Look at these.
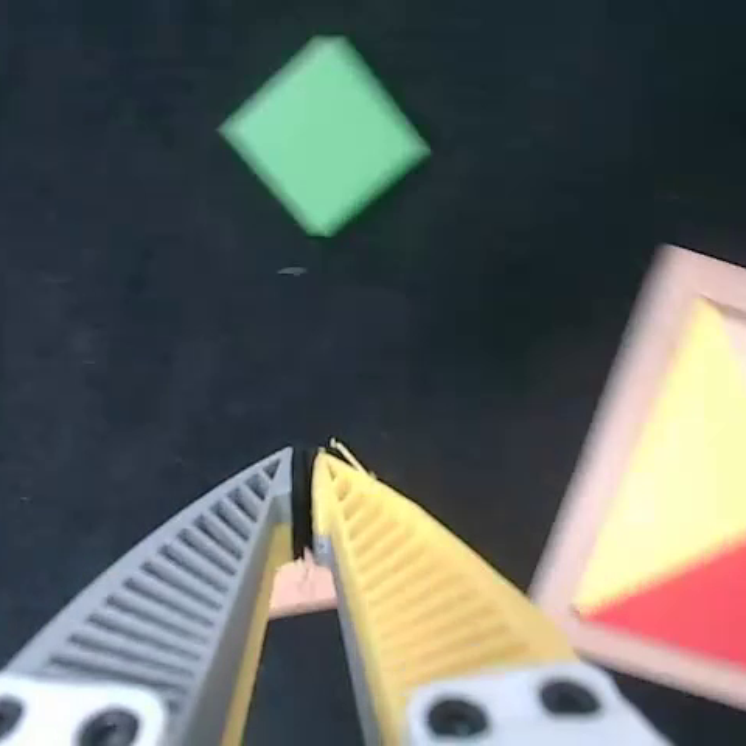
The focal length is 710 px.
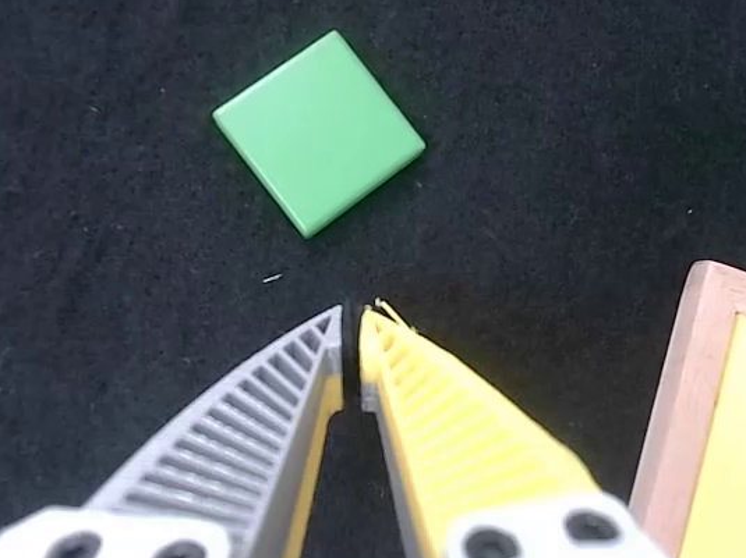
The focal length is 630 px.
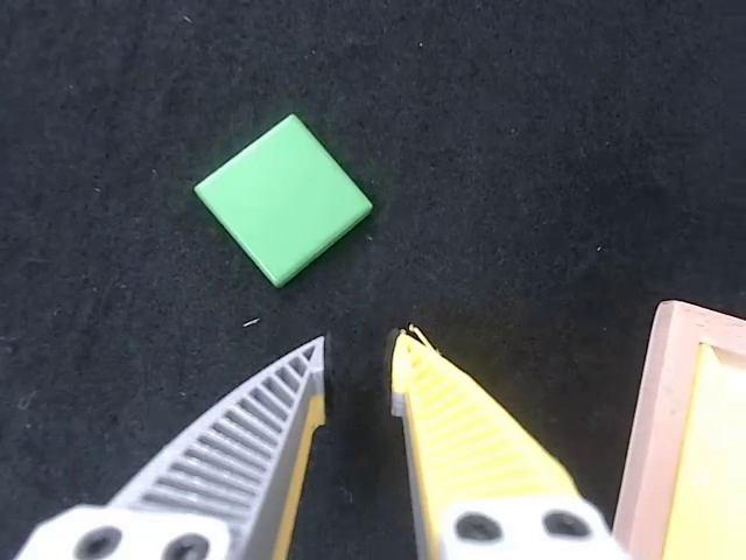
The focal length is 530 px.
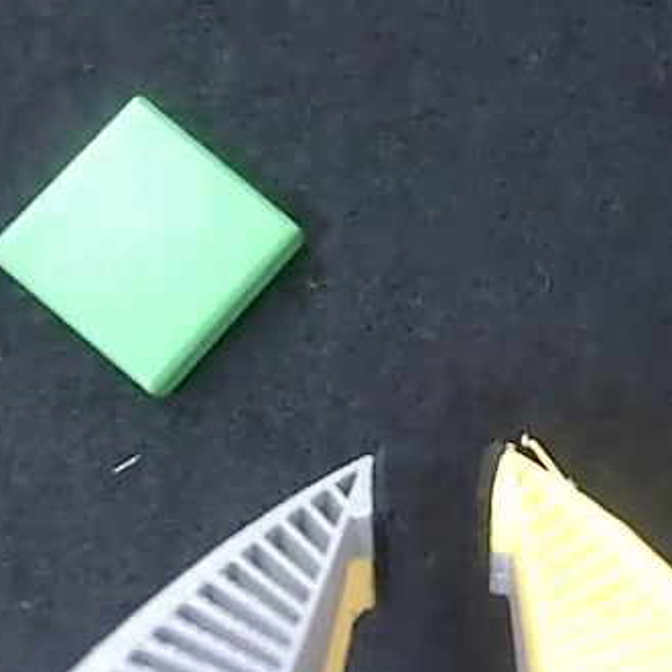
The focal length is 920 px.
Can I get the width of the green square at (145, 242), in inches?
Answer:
1.4 inches
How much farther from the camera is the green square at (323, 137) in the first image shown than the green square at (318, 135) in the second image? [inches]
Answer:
1.2 inches
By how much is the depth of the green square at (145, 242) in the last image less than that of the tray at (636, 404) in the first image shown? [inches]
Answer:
2.2 inches
